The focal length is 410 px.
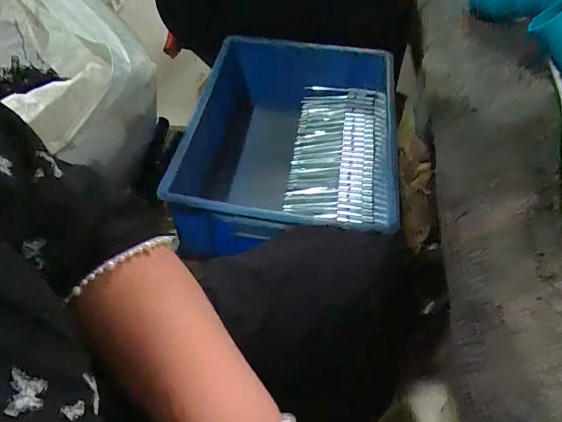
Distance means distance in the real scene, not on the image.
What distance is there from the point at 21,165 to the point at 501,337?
286 mm

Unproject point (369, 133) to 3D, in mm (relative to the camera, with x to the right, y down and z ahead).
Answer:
(142, -123, 660)

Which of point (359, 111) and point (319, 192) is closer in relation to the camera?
point (319, 192)

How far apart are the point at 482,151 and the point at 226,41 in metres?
0.589

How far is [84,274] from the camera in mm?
262

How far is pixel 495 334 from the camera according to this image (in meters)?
0.231

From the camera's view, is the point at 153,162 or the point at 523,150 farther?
the point at 153,162

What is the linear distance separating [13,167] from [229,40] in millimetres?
595

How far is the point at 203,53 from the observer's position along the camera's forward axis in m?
1.122

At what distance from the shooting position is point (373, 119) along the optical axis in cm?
68.7

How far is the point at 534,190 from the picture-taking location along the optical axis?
275mm

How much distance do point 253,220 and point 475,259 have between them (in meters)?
0.291

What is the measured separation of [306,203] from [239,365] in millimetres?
363

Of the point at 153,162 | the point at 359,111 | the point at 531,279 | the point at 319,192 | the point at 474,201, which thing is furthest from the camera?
the point at 153,162

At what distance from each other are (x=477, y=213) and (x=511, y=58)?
5.43 inches

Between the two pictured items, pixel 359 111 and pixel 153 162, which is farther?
pixel 153 162

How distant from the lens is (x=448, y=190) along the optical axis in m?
0.296

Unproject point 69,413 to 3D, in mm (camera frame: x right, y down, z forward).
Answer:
(-91, 87, 179)

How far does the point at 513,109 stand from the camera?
11.79 inches

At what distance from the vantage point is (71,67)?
0.581m

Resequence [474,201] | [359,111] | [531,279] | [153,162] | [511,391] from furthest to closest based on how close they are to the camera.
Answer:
[153,162]
[359,111]
[474,201]
[531,279]
[511,391]

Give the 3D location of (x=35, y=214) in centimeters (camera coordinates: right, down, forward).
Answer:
(-14.3, 0.2, 24.0)

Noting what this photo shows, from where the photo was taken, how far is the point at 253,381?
0.859 ft
